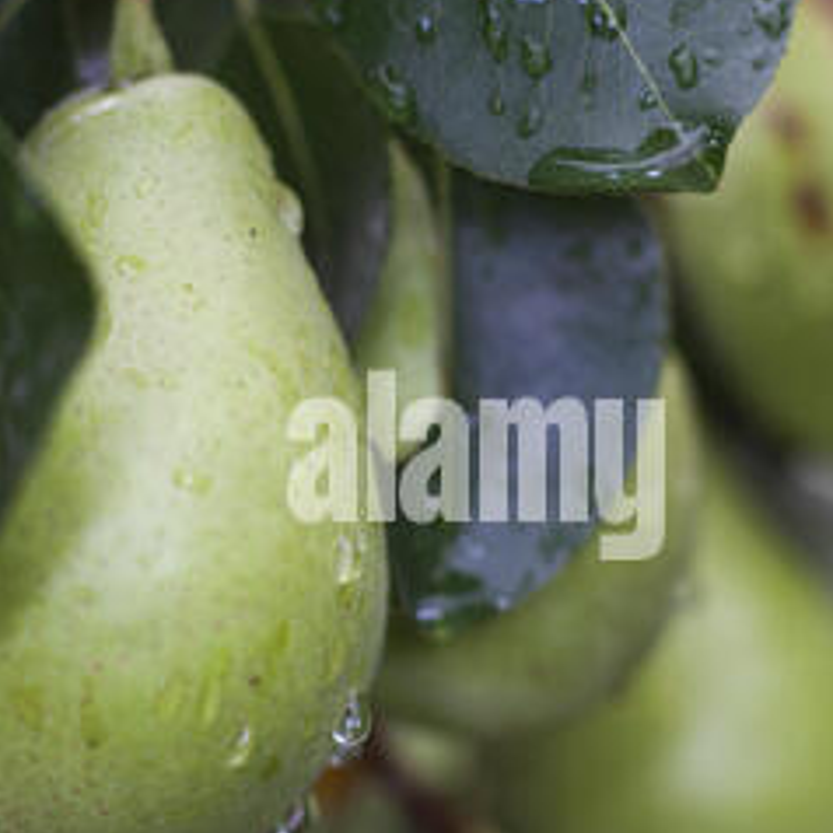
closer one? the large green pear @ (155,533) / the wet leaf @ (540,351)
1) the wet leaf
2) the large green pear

2

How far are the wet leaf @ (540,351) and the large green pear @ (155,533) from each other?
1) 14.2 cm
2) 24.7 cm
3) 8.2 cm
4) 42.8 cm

3

